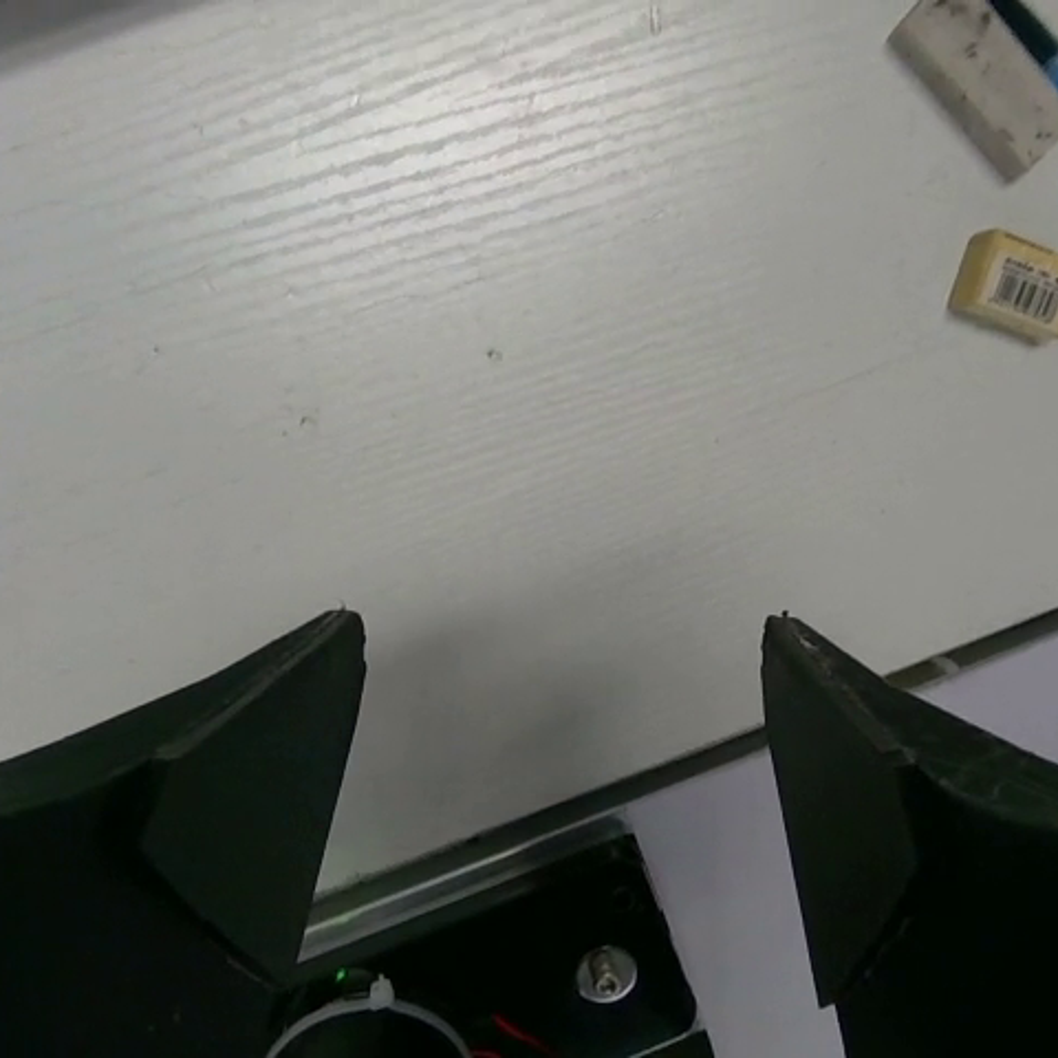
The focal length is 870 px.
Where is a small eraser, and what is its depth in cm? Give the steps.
Location: (1019, 287)
Opposite edges: (1003, 330), (1035, 243)
Apparent size = sqrt((1035 - 1003)**2 + (330 - 243)**2) = 93 px
True size ~ 2.5 cm
Depth = focal length * true size / apparent size = 870 * 2.5 / 93 = 23.4 cm
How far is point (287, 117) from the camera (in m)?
0.22
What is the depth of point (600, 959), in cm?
27.3
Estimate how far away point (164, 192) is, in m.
0.22
